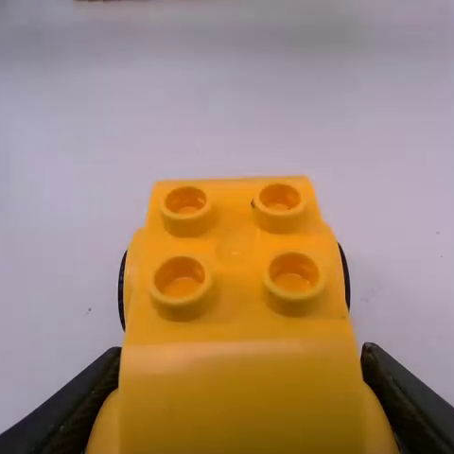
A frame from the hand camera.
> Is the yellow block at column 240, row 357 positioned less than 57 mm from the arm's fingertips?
yes
